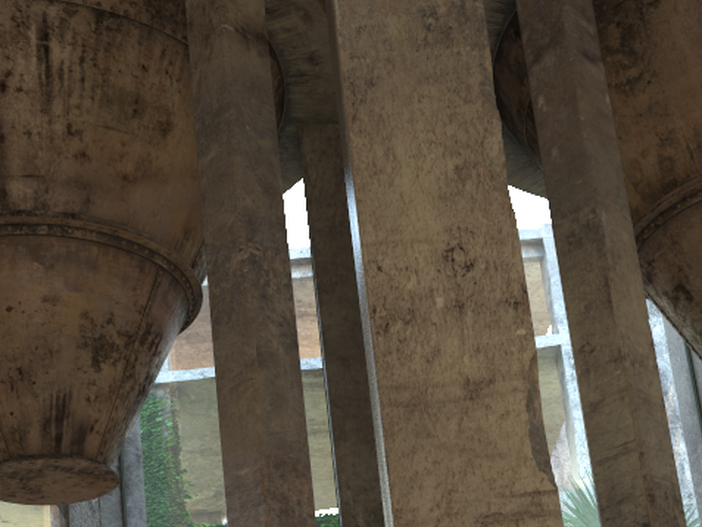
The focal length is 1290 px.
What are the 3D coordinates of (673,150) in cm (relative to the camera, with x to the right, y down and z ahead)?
(197, -69, 808)

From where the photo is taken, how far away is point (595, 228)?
6.87 metres

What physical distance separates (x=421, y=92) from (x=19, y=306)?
3206 millimetres

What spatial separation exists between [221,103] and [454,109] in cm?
212

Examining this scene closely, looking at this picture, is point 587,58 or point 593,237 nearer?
point 593,237

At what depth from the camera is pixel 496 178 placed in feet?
17.5

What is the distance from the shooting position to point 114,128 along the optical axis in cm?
792

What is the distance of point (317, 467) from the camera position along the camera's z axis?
1907 inches

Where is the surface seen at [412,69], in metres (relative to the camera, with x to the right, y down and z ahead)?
(0.26, -0.77, 5.57)

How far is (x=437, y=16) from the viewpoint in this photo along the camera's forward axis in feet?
18.7

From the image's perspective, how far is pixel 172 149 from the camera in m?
8.17

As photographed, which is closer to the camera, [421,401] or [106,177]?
[421,401]

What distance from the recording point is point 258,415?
6.40 m

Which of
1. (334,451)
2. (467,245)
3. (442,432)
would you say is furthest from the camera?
(334,451)

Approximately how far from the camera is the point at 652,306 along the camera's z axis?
1959 inches

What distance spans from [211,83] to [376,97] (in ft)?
6.86

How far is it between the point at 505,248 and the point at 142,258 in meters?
3.39

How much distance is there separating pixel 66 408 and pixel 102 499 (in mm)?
2942

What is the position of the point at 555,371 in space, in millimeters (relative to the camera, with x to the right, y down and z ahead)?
(7499, 3870, 47506)

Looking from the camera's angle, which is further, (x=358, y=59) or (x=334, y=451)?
(x=334, y=451)

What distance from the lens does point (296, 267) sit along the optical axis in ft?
155

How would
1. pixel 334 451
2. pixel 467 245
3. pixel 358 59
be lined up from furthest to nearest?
pixel 334 451
pixel 358 59
pixel 467 245

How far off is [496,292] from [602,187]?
6.95 ft
